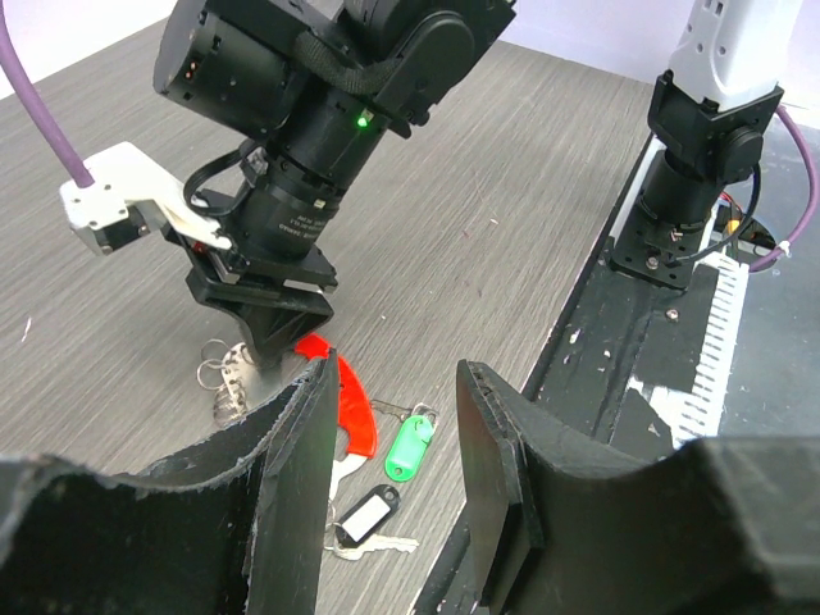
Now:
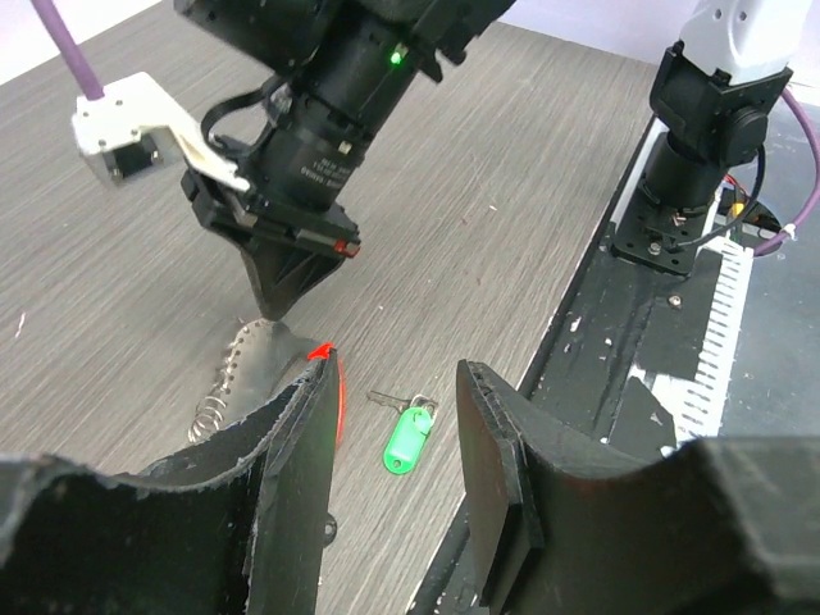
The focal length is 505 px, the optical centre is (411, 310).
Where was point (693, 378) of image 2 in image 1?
[691, 390]
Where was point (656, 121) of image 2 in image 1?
[654, 139]
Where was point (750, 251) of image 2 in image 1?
[745, 267]
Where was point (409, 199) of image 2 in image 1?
[412, 211]
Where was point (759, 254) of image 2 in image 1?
[754, 270]
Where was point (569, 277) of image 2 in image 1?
[568, 290]
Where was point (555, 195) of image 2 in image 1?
[555, 210]
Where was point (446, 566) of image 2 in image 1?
[446, 574]
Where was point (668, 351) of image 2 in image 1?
[665, 364]
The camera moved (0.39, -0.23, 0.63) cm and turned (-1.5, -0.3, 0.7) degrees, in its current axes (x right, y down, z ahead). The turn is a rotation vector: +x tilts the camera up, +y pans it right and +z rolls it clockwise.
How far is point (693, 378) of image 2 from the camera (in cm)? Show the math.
Match in image 1: (691, 390)
Lens distortion: small
Without the rotation = (691, 390) rotated by (1.5, 0.3, -0.7) degrees = (694, 373)
Disparity in y = 373 - 378 = -5 px, too small to triangulate
Depth by eye ≈ 37.8 cm
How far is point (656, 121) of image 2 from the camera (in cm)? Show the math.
Match in image 1: (654, 139)
Lens distortion: small
Without the rotation = (654, 139) rotated by (1.5, 0.3, -0.7) degrees = (657, 121)
Disparity in x = 657 - 656 = 1 px, too small to triangulate
Depth by eye ≈ 56.8 cm
